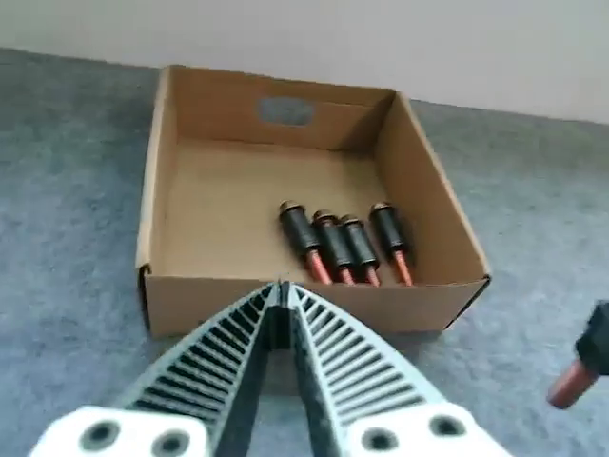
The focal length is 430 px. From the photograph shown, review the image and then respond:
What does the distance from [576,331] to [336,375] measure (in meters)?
0.277

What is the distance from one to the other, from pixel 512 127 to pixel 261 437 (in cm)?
39.1

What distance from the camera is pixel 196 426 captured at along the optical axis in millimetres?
73

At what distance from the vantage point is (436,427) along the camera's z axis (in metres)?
0.074

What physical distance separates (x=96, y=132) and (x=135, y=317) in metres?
0.149

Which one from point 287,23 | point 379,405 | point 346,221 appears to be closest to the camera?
point 379,405

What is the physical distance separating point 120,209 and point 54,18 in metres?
0.224

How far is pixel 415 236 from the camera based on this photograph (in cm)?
30.4

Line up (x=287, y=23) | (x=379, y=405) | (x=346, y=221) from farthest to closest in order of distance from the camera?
(x=287, y=23)
(x=346, y=221)
(x=379, y=405)

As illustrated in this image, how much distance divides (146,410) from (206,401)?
0.037ft

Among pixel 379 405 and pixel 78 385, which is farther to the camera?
pixel 78 385

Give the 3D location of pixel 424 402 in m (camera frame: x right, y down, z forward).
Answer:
(0.024, 0.033, 0.081)

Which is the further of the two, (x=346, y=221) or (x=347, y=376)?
(x=346, y=221)

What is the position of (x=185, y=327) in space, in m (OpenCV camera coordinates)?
(-0.059, 0.054, 0.225)

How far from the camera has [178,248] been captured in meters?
0.271

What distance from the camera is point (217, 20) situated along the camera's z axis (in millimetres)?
396

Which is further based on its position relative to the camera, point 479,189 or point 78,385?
point 479,189

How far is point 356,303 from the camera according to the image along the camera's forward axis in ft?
0.767

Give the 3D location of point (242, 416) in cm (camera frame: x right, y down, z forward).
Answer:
(-1.2, 4.1, 9.3)

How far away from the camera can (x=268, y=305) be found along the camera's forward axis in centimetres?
11.5

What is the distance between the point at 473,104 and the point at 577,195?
154 millimetres

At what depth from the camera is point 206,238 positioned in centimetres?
28.3

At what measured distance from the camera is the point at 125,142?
30.6cm
